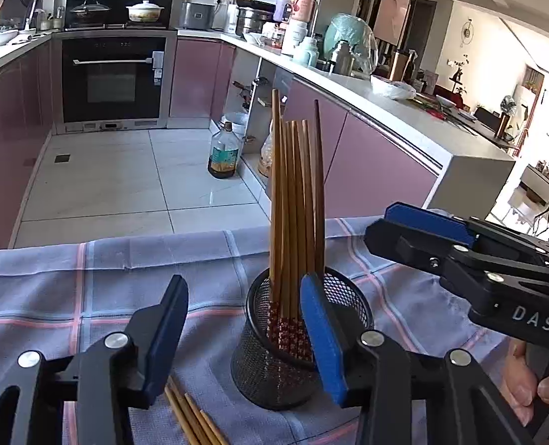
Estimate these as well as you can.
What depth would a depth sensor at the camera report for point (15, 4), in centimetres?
119.7

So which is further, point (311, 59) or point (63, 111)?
point (63, 111)

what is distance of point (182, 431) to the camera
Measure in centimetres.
18.8

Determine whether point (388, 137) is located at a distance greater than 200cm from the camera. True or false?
False

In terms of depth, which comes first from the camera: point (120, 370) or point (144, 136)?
point (120, 370)

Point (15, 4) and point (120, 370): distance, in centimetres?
273.1

